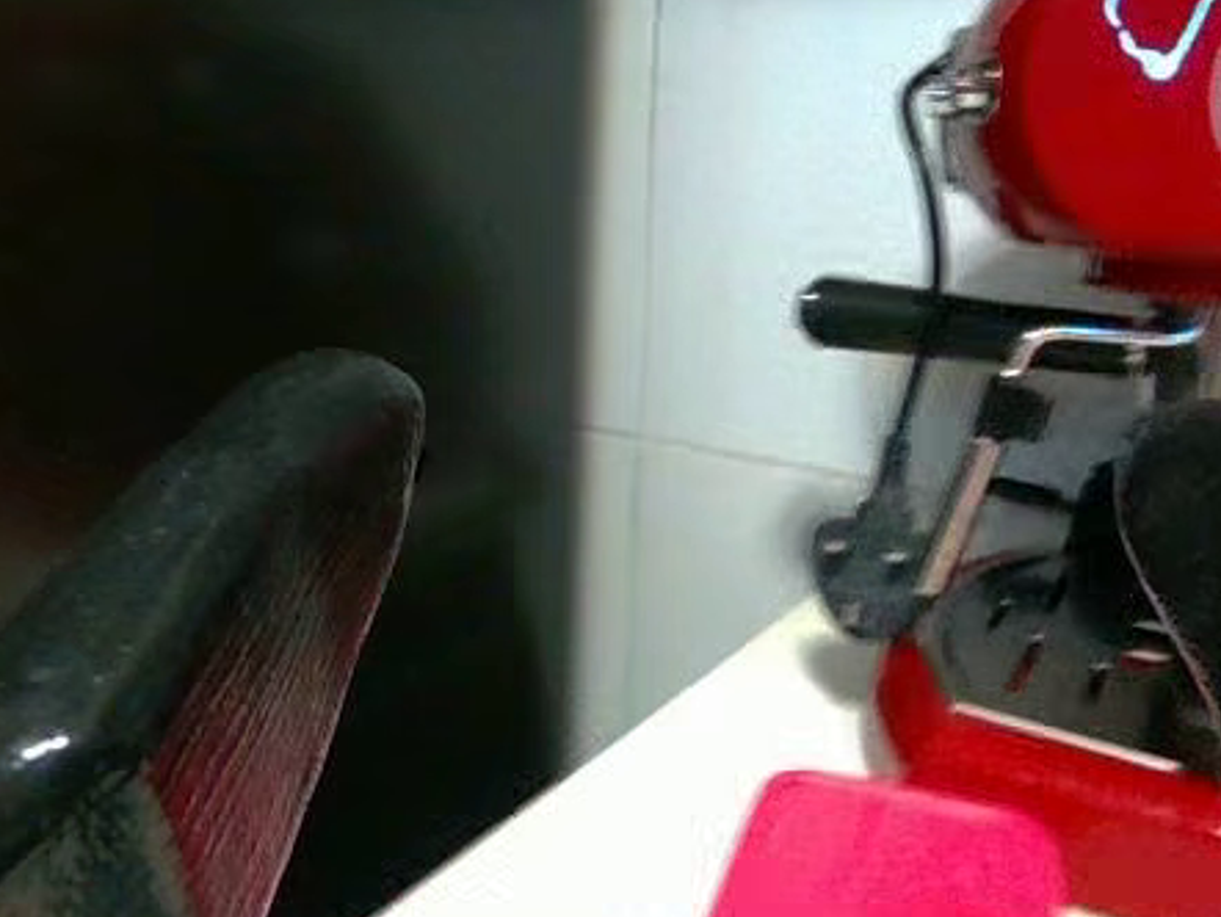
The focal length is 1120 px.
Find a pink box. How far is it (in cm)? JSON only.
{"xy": [871, 882], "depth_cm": 21.3}
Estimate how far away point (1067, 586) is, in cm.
44.0
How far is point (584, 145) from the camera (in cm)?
58.6
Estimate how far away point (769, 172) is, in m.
0.595
